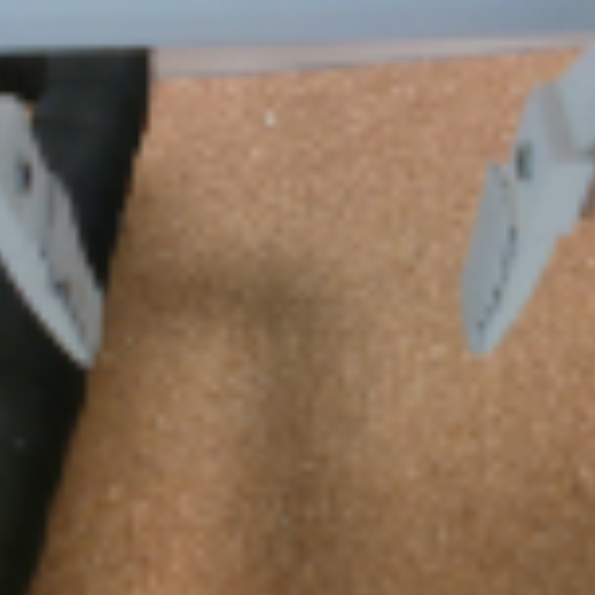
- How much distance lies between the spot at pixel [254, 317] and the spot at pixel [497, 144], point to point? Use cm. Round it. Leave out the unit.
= 15
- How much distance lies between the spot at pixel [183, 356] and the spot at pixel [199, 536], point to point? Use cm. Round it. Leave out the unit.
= 8
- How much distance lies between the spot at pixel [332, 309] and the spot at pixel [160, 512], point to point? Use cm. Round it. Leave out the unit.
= 11
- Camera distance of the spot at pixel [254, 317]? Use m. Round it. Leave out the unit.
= 0.37
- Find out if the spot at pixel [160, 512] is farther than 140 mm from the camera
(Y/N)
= Y.
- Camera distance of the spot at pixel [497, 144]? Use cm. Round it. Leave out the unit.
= 41
